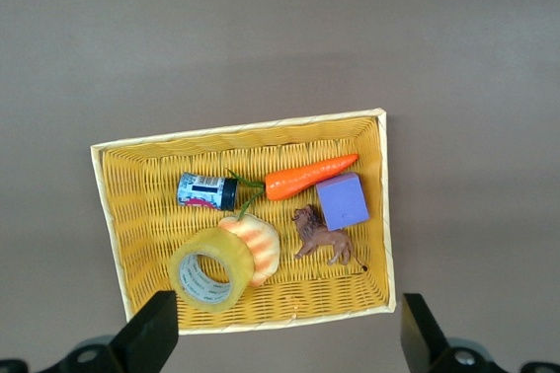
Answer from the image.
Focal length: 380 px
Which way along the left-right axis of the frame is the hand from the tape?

right

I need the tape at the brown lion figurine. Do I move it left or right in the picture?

right

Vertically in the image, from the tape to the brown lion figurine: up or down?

up

